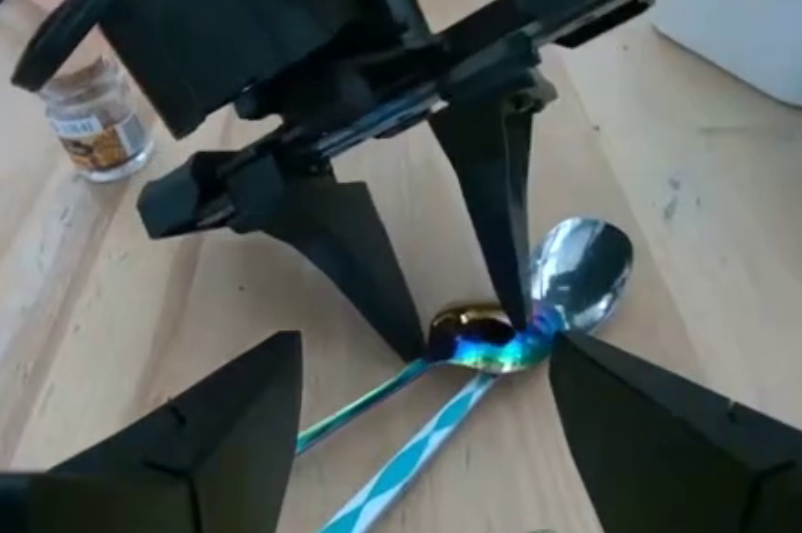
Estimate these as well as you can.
Operator: Robot hand: nearer to the small labelled container at pixel (92,104) or to the metal spoon at pixel (581,258)?
Robot: The metal spoon
Operator: The thin teal-handled utensil at pixel (375,493) — how much sideways and how much up or down to line up? (in m)
Robot: Left: 0.009 m, then down: 0.070 m
Operator: How far forward until the jaws are level with the thin teal-handled utensil at pixel (375,493)? (in m)
Robot: About 0.039 m
